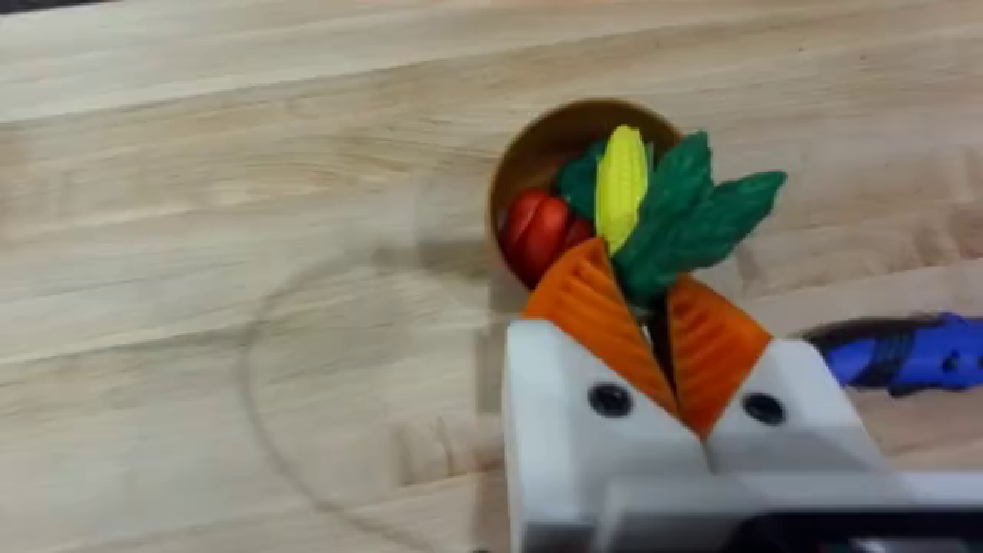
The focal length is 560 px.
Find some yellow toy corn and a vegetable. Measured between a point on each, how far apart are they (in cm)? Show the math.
Yellow toy corn: pixel (622, 168), depth ≈ 38.6 cm
Vegetable: pixel (544, 229), depth ≈ 41.0 cm
Difference across the image ≈ 6.5 cm
Depth difference = 41.0 - 38.6 = 2.4 cm
Distance = √(difference across the image² + depth difference²) = √(6.5² + 2.4²) = 6.9 cm
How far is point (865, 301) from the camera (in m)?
0.457
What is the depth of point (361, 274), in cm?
44.7
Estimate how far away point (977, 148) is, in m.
0.499
